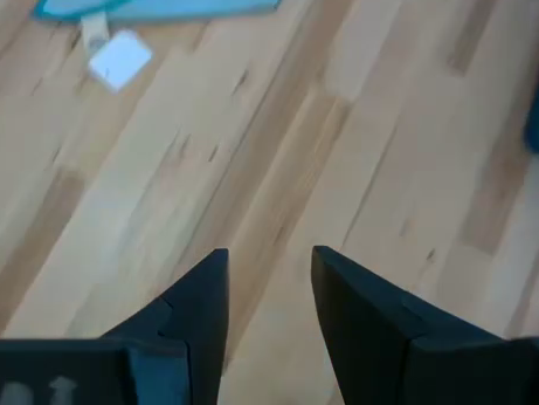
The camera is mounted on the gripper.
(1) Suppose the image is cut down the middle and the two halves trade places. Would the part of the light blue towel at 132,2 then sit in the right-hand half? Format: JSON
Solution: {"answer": "yes"}
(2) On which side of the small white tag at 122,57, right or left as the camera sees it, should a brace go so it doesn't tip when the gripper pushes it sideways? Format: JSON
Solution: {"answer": "left"}
